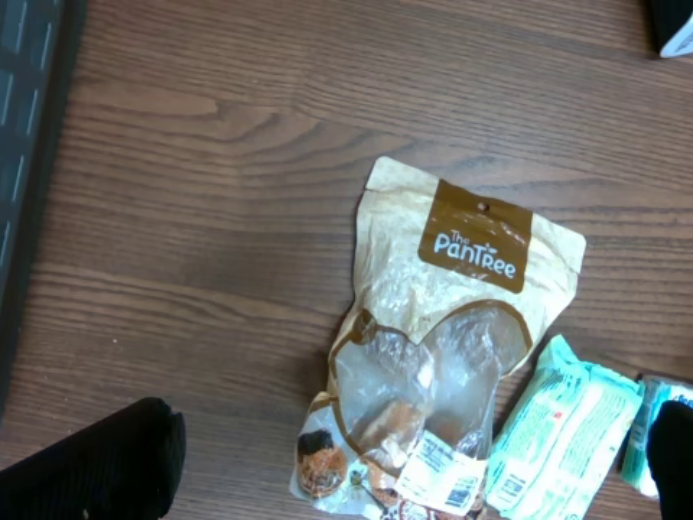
the tan PanTree snack bag seen at (468,265) side relative to gripper (left/right):
Right.
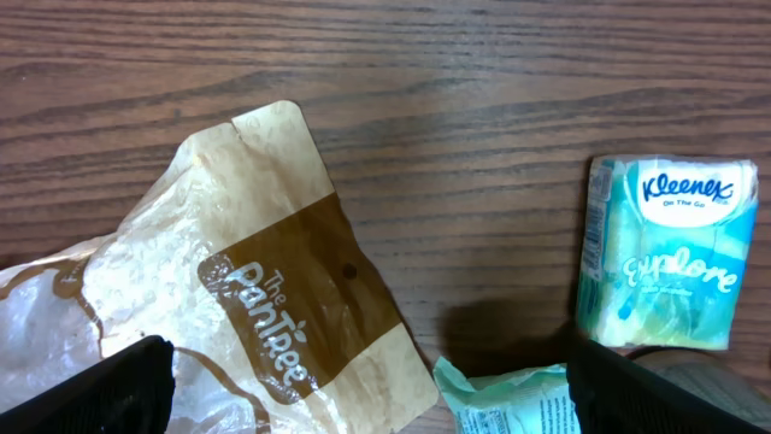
the white barcode sticker seen at (595,206) side relative to gripper (left/right):
Right.
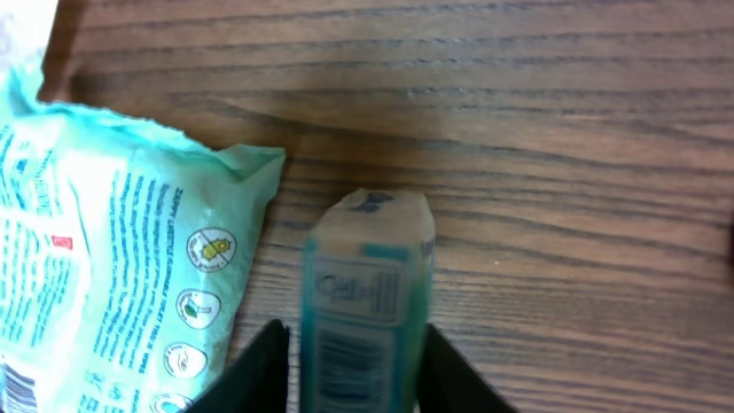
the small green packet seen at (133,207) side relative to gripper (left/right):
Left.
